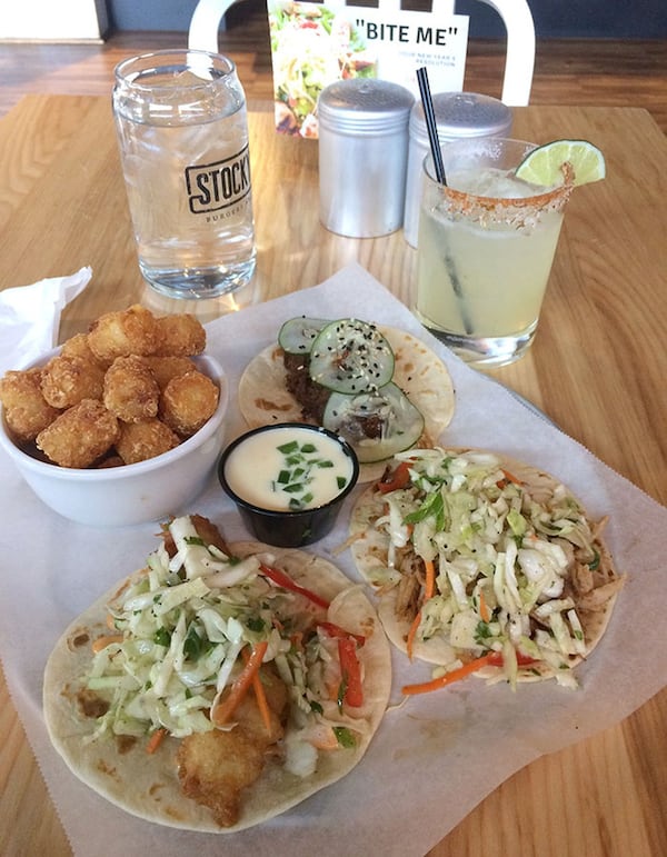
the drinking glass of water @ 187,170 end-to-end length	13.2 cm.
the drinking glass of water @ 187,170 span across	6.6 cm.
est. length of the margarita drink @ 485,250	11.4 cm.
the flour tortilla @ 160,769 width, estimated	13.4 cm.
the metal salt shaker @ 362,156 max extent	9.2 cm.
